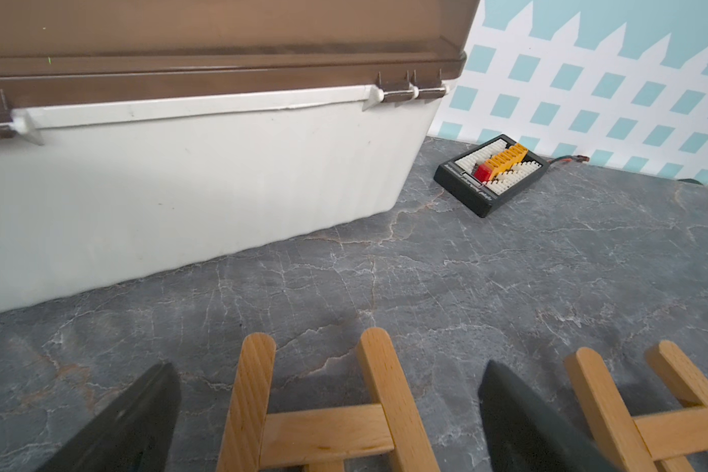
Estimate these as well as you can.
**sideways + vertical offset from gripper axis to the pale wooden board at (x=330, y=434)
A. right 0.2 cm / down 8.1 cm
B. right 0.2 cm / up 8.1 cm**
A

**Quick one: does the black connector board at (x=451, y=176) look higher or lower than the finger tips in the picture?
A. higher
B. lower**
A

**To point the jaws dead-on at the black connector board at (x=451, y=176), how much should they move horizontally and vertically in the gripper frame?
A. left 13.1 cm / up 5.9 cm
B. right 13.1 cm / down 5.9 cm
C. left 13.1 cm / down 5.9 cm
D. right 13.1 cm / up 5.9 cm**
B

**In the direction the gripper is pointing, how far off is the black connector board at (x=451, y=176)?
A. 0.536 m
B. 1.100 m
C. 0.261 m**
C

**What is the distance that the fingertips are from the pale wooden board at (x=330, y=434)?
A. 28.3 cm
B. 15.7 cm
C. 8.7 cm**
C

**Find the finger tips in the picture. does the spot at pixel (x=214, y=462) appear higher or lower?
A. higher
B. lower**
B

